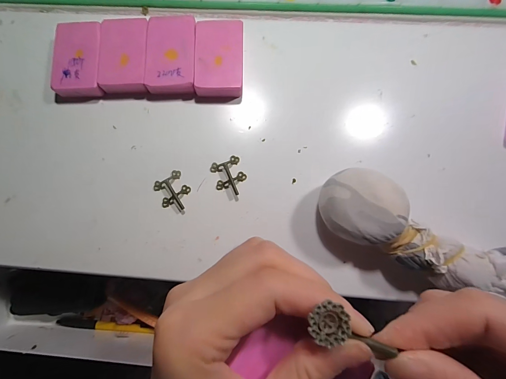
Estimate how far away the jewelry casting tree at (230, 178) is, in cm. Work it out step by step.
Edges: (224, 162), (237, 196)
Real size ~ 3.3 cm
Apparent size = sqrt((237 - 224)**2 + (196 - 162)**2) = 36 px
Focal length ~ 270 px
Distance from the camera = focal length * real size / apparent size = 270 * 3.3 / 36 = 24.8 cm
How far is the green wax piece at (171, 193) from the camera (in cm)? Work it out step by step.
Edges: (164, 179), (184, 211)
Real size ~ 3.4 cm
Apparent size = sqrt((184 - 164)**2 + (211 - 179)**2) = 38 px
Distance from the camera = focal length * real size / apparent size = 270 * 3.4 / 38 = 24.2 cm
